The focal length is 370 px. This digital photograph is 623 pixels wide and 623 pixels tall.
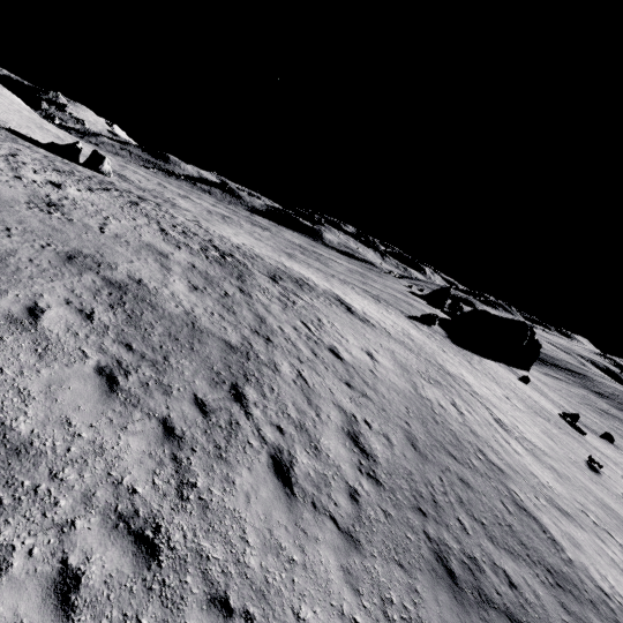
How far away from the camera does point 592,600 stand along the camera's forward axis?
991 centimetres

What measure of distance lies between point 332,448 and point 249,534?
12.1 ft

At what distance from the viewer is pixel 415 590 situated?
7.42 metres

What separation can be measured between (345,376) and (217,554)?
881 centimetres

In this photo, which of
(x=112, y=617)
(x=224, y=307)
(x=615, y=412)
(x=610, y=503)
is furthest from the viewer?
(x=615, y=412)

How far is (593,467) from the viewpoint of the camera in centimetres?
2569

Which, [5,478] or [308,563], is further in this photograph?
[308,563]

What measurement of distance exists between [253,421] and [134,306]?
4.97 meters

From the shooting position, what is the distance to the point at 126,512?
564 centimetres

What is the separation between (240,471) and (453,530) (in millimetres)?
5874

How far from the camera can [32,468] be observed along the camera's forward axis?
5430 mm

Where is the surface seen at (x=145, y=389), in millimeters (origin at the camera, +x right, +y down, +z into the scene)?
(-3568, 1672, 8102)

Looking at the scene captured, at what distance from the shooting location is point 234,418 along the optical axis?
8682mm

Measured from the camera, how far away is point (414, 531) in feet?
28.8

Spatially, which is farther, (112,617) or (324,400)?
(324,400)

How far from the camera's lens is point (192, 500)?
6412mm

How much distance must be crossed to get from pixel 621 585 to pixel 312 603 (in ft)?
37.9

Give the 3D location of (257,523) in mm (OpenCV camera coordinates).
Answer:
(-943, 3744, 6722)

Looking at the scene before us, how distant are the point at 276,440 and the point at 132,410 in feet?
10.6

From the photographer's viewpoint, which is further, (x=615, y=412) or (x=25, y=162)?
(x=615, y=412)

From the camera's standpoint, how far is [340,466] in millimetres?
9323

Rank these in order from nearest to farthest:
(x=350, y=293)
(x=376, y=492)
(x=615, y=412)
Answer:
1. (x=376, y=492)
2. (x=350, y=293)
3. (x=615, y=412)

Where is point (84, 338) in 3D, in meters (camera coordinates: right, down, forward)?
(-5.08, 0.60, 8.39)
